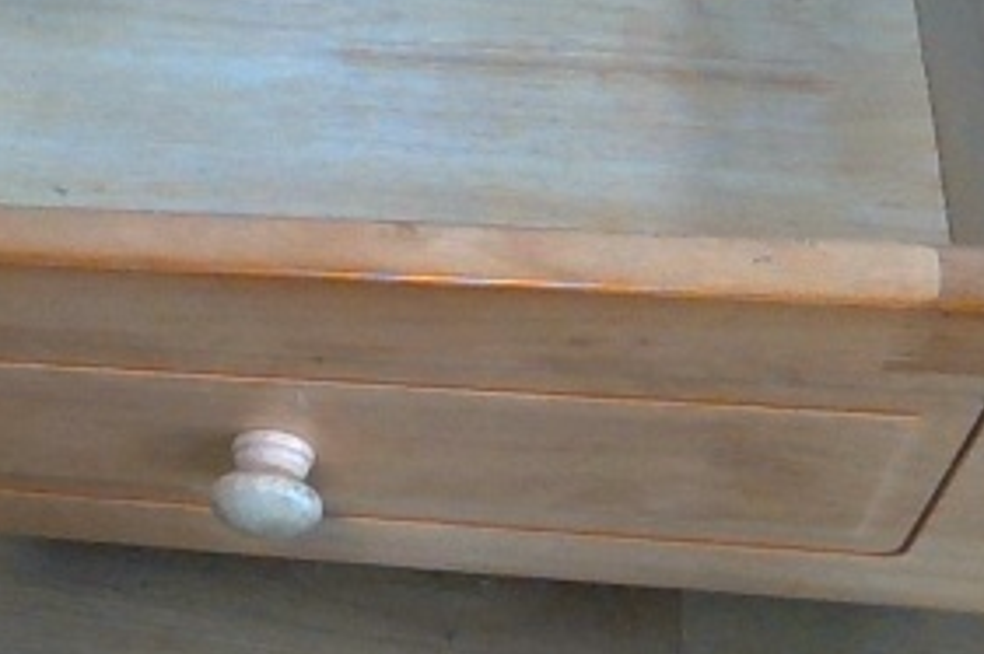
The knob located at 264,498 has a depth from the camera of 11.9 inches.
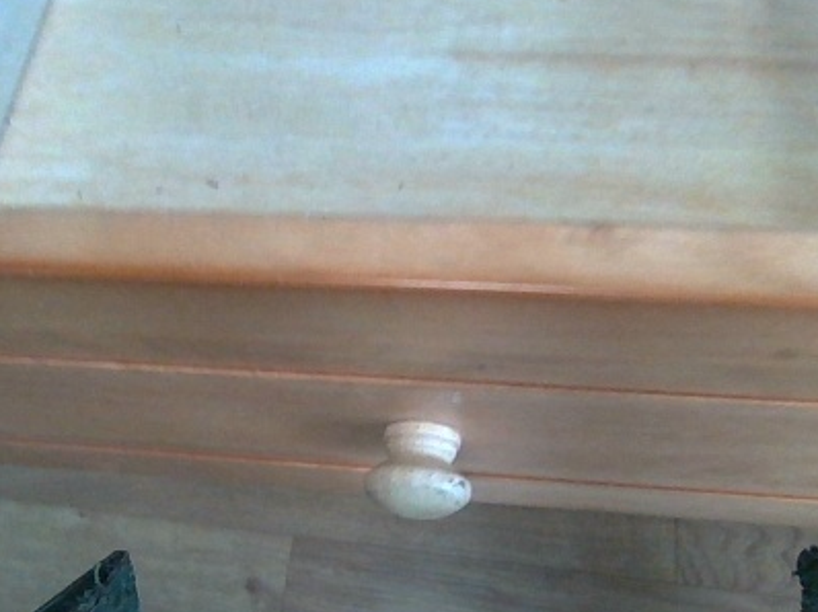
The knob located at 416,483 has a depth from the camera of 7.2 inches.
